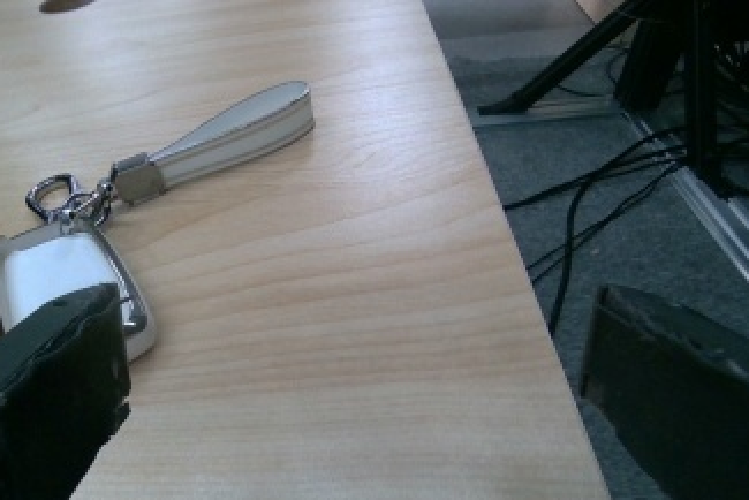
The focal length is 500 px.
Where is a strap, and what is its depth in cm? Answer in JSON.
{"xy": [270, 118], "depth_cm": 20.3}
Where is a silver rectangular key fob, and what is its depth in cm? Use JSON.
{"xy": [56, 259], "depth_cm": 16.9}
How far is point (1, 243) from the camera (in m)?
0.17
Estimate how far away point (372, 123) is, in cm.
21.8
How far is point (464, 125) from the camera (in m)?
0.21
